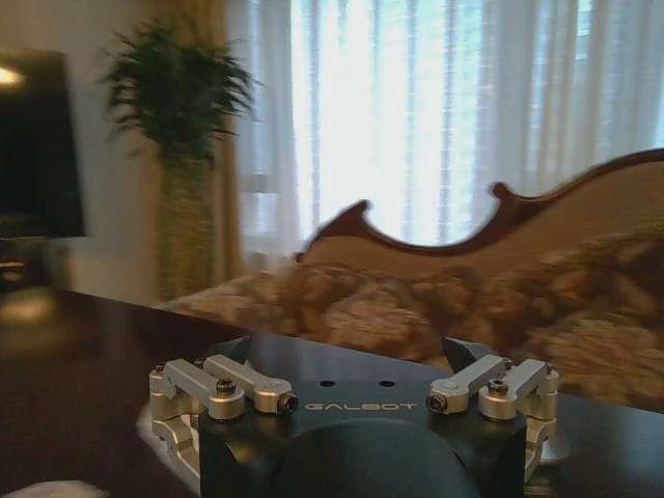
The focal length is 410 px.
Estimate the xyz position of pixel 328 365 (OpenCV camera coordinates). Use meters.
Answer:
(0.000, 0.122, 0.438)

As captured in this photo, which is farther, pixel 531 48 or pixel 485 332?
pixel 531 48

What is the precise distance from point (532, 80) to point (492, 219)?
2.749 feet

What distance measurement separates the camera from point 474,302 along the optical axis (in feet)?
4.509

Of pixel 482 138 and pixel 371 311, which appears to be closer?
pixel 371 311

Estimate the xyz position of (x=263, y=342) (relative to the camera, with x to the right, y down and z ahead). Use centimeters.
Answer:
(-8.0, 11.1, 49.8)

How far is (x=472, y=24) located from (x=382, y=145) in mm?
713

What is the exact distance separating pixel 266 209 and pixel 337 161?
0.610 meters

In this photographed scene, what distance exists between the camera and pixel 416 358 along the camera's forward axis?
1.194 m

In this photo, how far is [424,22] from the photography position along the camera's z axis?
6.654 feet

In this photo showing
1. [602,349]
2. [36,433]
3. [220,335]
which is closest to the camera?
[36,433]

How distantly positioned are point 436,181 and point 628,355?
1331mm

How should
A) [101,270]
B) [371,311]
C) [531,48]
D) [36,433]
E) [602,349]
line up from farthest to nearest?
1. [101,270]
2. [531,48]
3. [371,311]
4. [602,349]
5. [36,433]

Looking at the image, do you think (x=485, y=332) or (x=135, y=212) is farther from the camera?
(x=135, y=212)

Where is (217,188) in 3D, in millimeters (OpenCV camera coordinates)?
(-719, -415, 2621)

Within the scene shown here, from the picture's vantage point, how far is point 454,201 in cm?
210.9

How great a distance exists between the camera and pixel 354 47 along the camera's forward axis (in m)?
2.211

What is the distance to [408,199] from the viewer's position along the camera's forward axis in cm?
221.9

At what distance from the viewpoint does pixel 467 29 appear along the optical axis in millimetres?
1950

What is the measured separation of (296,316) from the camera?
156.6 centimetres

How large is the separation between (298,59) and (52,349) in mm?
2284

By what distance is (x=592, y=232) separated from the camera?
4.248ft

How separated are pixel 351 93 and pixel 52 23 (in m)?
1.618
